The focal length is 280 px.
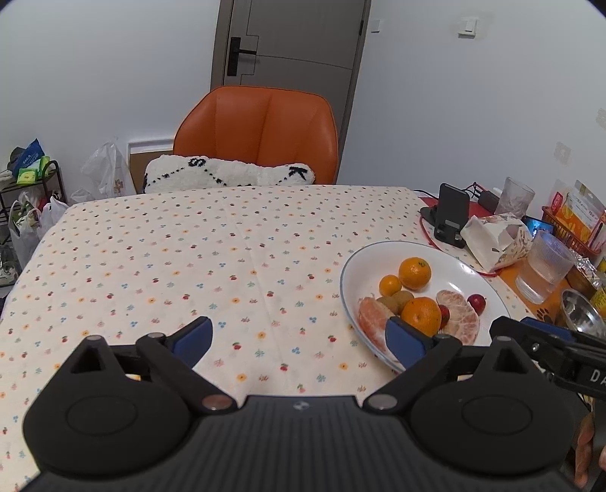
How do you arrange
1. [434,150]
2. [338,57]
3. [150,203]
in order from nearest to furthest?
[150,203]
[434,150]
[338,57]

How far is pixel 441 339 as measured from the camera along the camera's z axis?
0.095 meters

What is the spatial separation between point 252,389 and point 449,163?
45.07 inches

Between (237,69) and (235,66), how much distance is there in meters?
0.021

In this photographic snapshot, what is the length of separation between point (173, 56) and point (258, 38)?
1.585 feet

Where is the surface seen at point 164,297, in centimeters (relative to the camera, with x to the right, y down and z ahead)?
(-14.0, 4.6, 26.6)

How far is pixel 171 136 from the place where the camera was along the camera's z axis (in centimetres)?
142.8

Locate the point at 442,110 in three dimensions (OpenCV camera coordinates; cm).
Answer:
(60.8, -60.8, 97.9)

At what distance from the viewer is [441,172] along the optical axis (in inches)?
41.69

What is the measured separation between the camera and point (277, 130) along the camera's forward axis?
751 mm

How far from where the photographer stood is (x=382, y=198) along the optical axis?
0.534 m

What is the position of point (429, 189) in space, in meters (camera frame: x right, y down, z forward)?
(0.575, -0.280, 1.141)

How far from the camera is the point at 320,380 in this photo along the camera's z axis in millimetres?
220

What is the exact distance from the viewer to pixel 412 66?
3.518 ft

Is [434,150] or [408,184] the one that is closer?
[434,150]

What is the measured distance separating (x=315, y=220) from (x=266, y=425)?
0.391 meters

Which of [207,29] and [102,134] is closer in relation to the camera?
[207,29]

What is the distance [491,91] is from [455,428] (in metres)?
1.139

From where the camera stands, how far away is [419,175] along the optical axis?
1.188m

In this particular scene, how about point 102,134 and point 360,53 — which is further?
point 360,53

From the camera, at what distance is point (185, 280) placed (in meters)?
0.290

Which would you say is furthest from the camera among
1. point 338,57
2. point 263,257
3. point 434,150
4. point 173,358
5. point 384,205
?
point 338,57

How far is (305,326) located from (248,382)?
0.080 metres
